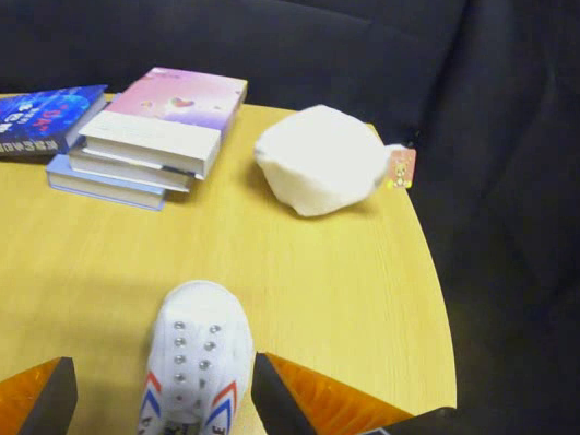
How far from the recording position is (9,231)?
1.120 feet

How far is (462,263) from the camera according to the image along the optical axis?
0.828m

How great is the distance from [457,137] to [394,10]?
0.362 metres

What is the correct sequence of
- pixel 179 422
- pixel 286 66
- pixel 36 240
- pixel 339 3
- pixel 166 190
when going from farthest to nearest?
pixel 286 66, pixel 339 3, pixel 166 190, pixel 36 240, pixel 179 422

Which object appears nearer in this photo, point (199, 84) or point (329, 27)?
point (199, 84)

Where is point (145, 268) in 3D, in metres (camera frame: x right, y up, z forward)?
(-0.152, -0.064, 0.358)

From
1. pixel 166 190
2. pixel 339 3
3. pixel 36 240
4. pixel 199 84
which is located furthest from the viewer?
pixel 339 3

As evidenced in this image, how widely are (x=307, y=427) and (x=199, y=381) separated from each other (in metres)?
0.181

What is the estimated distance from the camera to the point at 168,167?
0.394 metres

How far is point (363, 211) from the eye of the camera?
50.8 cm

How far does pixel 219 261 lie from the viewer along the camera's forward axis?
0.389 m

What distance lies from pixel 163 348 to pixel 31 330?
14.5cm

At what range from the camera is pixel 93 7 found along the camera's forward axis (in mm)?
527

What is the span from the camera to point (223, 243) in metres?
0.411

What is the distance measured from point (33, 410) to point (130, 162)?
1.191ft

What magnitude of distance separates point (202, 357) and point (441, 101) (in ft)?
2.834

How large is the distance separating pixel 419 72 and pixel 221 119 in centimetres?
60.0

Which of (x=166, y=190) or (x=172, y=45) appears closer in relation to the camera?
(x=166, y=190)

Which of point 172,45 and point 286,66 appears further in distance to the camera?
point 286,66

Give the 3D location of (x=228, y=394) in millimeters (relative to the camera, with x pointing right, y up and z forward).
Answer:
(-36, -154, 241)

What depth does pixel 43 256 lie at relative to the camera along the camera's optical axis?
0.331 m

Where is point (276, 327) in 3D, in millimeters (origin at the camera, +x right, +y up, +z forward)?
(-8, -123, 342)

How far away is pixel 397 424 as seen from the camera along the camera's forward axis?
8.4 centimetres
